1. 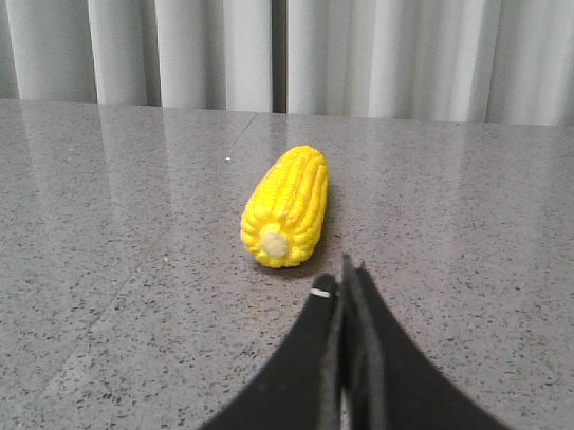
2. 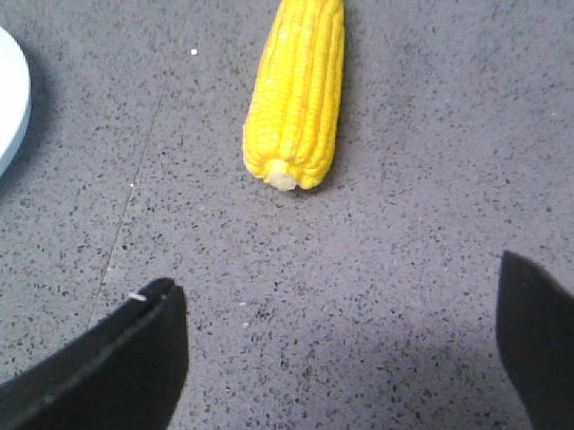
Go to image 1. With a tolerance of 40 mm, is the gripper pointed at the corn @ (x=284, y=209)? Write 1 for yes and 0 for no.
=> 0
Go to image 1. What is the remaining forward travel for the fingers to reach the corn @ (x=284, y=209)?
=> Roughly 184 mm
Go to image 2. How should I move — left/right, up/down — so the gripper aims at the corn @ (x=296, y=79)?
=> Left by 26 mm and up by 17 mm
